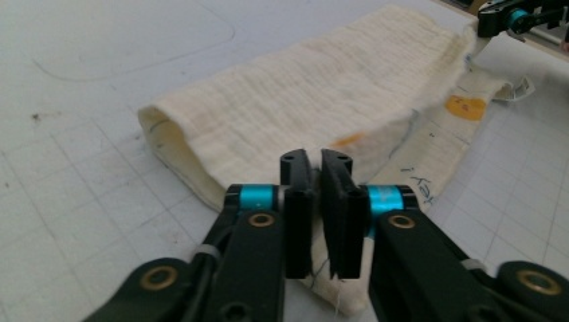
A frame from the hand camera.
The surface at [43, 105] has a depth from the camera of 0.158m.
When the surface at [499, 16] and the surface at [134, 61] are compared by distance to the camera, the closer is the surface at [134, 61].
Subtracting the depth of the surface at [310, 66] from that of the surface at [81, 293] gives -0.110m.
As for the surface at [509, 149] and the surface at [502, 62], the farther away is the surface at [502, 62].
